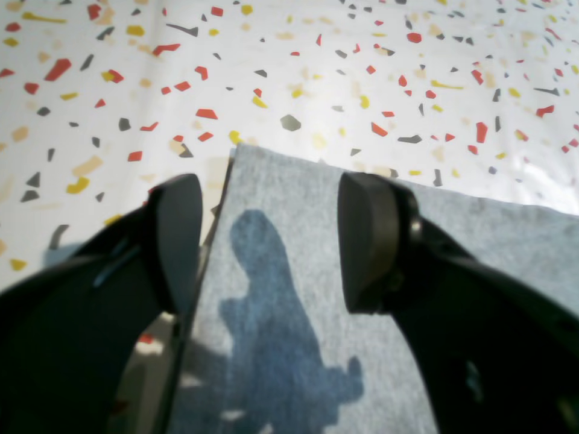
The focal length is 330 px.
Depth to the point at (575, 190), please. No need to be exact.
The distance from the camera to the point at (575, 190) comes out to 25 cm.
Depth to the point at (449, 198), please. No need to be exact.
The distance from the camera to the point at (449, 198) comes out to 23 cm.
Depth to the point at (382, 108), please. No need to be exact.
The distance from the camera to the point at (382, 108) comes out to 25 cm.
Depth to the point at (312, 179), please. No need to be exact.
The distance from the camera to the point at (312, 179) comes out to 21 cm.
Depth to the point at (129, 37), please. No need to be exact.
The distance from the camera to the point at (129, 37) comes out to 23 cm.
